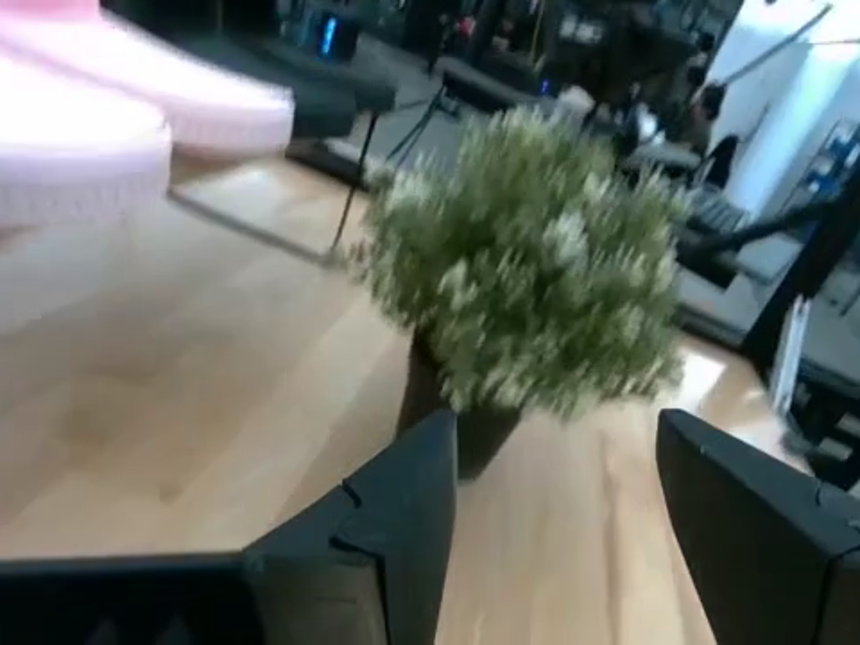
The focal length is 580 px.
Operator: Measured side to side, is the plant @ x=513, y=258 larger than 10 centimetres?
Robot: Yes
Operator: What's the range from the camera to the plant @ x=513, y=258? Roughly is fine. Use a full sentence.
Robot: The distance between the lens and the plant @ x=513, y=258 is 30 centimetres.
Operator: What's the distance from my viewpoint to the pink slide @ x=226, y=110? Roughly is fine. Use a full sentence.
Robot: From the look of it, the pink slide @ x=226, y=110 is 26 centimetres from the camera.
